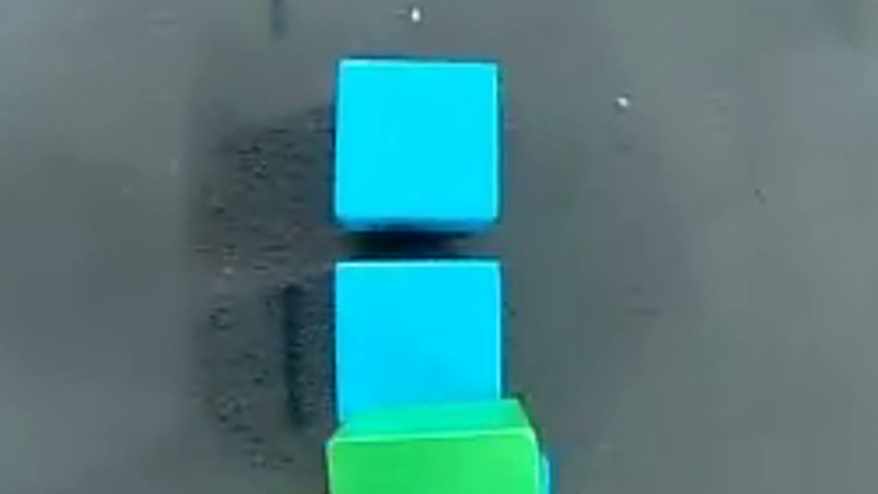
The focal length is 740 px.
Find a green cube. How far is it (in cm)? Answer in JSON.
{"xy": [432, 481], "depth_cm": 10.1}
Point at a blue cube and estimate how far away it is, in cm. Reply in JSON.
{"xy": [418, 120], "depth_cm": 13.5}
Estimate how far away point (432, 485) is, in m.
0.101
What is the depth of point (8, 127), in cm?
16.1
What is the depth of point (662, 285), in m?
0.165
